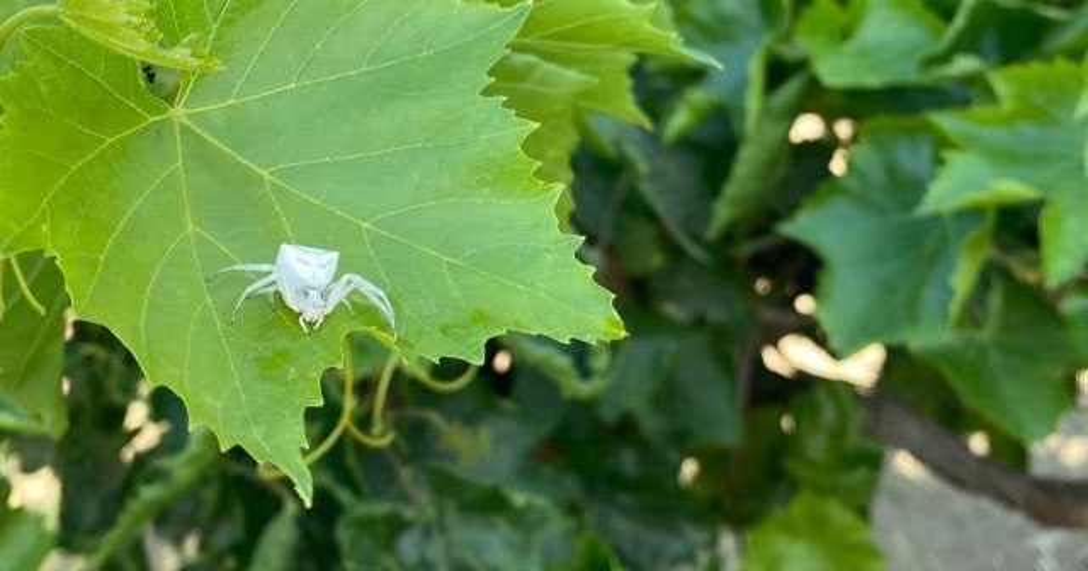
(1) At what distance from the camera does the green grape leaf at (889, 243) appear in centimeters? A rough figure will do. Leave out the unit.
Solution: 86
(2) If I drew a straight line from the green grape leaf at (889, 243) to pixel (718, 206), how long would it be in centimeters? A rough figure will do. Leave out the unit.
Solution: 8
(3) Nearer to camera: pixel (254, 316), or pixel (589, 208)?
Solution: pixel (254, 316)
(4) camera to pixel (718, 206) distance pls
[centimeters] A rough figure will do. Leave out the unit.
Solution: 90
